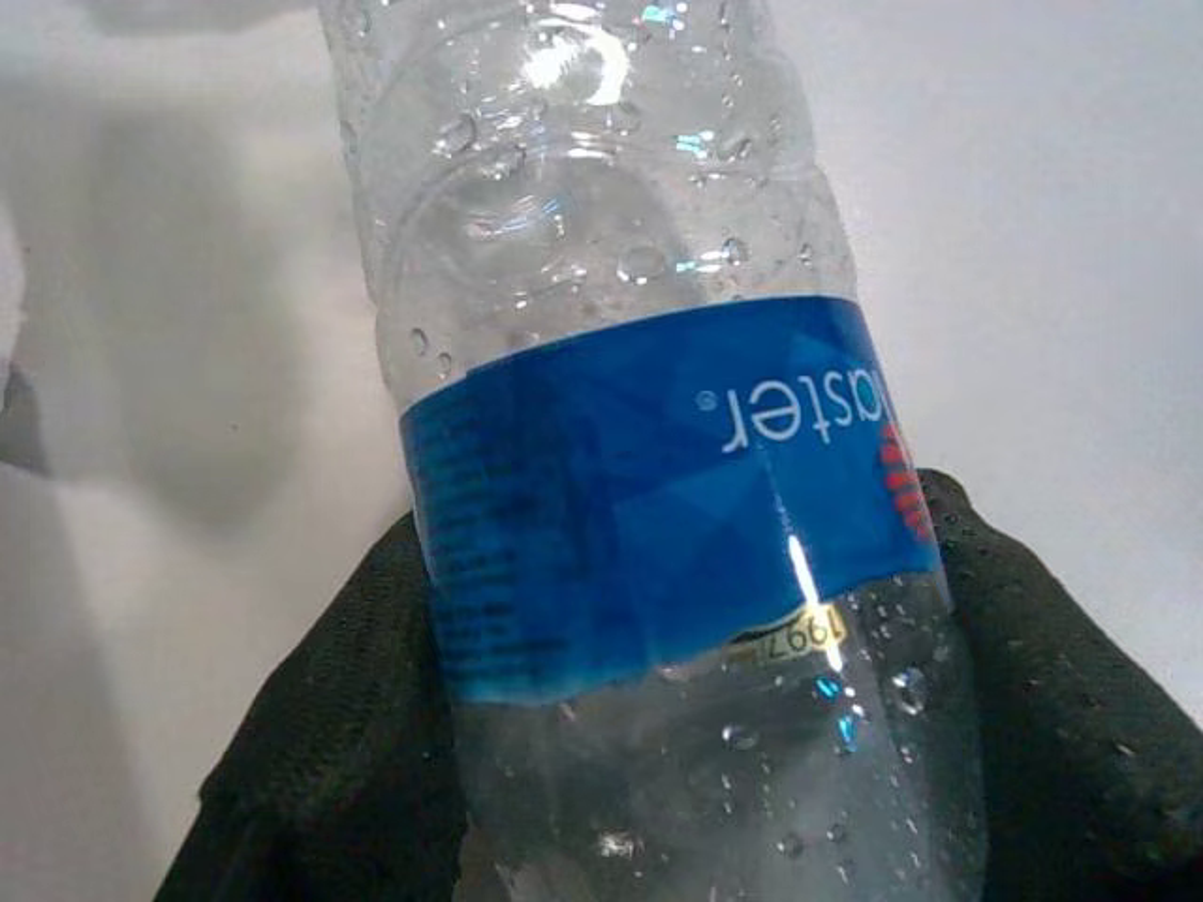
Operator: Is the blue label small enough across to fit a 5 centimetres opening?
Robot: yes
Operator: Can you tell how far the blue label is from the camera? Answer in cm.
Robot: 6.2 centimetres
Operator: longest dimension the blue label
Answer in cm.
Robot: 4.6 centimetres
